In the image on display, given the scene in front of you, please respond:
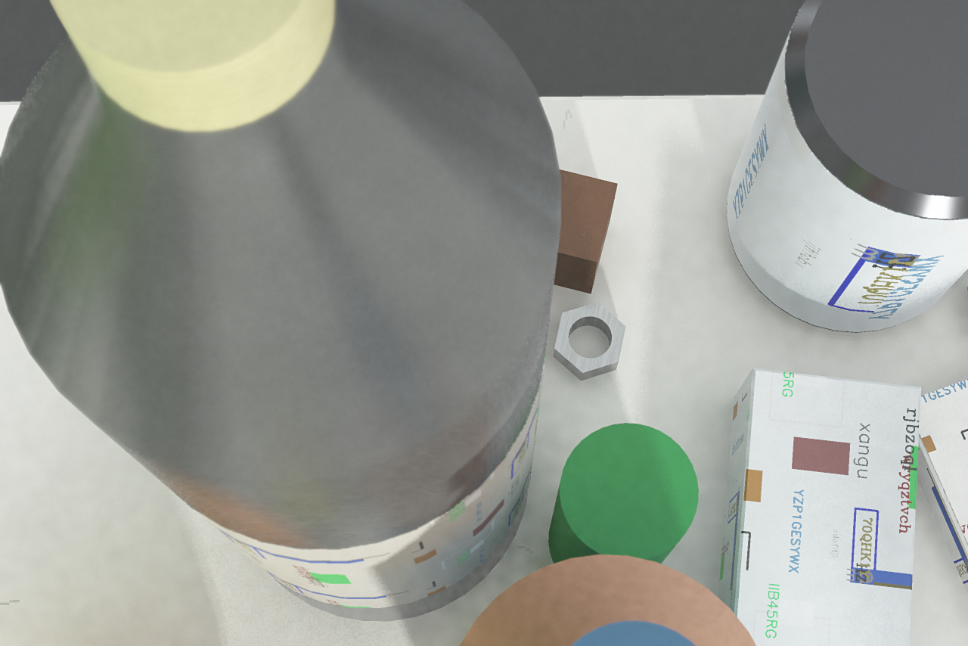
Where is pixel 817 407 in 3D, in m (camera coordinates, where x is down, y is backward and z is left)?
(0.023, -0.436, -0.091)

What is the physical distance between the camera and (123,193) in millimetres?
199

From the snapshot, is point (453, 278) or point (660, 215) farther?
point (660, 215)

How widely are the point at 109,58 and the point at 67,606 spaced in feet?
1.060

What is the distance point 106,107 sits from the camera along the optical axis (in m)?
0.189

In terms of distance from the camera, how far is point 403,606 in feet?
1.395

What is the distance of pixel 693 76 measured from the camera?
1.206 meters

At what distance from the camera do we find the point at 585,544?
37.9 cm

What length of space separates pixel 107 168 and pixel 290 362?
3.7cm

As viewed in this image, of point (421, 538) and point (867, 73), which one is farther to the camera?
point (867, 73)

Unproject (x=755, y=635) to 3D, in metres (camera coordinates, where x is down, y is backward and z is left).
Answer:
(0.082, -0.419, -0.071)

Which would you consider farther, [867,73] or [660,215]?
[660,215]

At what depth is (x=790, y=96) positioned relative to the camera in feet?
1.266

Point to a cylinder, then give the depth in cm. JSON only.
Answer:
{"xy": [624, 495], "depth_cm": 38.2}

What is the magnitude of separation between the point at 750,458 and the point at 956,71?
0.116 meters

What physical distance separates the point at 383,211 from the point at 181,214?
0.026m

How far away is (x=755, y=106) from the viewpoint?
50.0cm

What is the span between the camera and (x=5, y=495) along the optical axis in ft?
1.537
